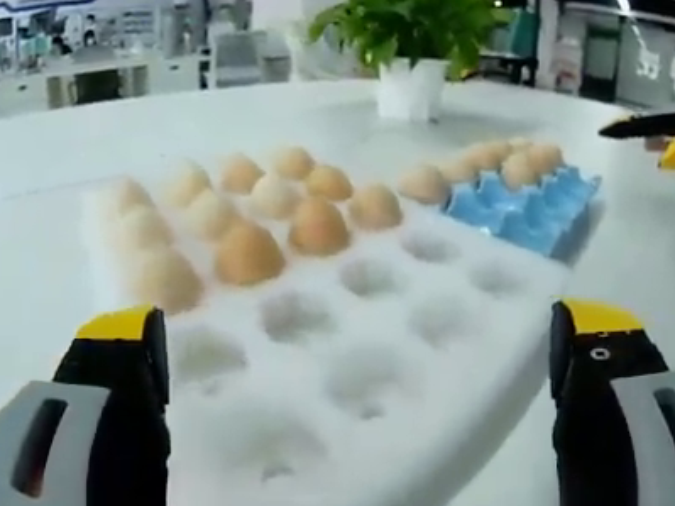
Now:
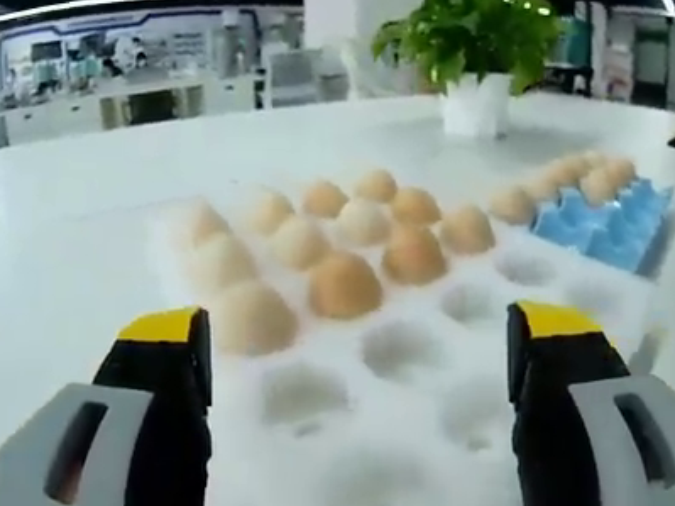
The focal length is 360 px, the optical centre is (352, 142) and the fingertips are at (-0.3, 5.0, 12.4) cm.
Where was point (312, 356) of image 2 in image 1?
[214, 320]
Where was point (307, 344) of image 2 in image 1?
[210, 307]
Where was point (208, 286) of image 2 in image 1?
[128, 256]
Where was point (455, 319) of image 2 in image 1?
[354, 290]
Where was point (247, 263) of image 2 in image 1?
[164, 233]
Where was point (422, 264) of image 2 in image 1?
[325, 238]
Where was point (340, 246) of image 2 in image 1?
[251, 219]
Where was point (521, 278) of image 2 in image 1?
[428, 256]
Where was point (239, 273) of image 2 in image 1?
[155, 242]
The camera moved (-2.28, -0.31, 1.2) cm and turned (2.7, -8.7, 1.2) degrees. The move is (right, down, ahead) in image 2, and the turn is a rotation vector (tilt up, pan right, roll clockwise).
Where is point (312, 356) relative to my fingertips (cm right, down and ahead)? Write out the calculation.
Match in image 1: (214, 320)
Lens distortion: too large to triangulate
Depth by eye ~ 13.9 cm
Right of the camera ~ -1.8 cm
Down from the camera ~ 9.5 cm
From the fingertips = (right, down, depth) - fingertips = (-1.8, 9.5, 13.9) - (-0.3, 5.0, 12.4) = (-1.5, 4.5, 1.5) cm
Would closing now pinch that exact spot? no
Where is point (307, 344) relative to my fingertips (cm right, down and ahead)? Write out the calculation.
Match in image 1: (210, 307)
Lens distortion: too large to triangulate
Depth by eye ~ 14.6 cm
Right of the camera ~ -2.1 cm
Down from the camera ~ 9.3 cm
From the fingertips = (right, down, depth) - fingertips = (-2.1, 9.3, 14.6) - (-0.3, 5.0, 12.4) = (-1.8, 4.3, 2.2) cm
Would closing now pinch that exact spot? no
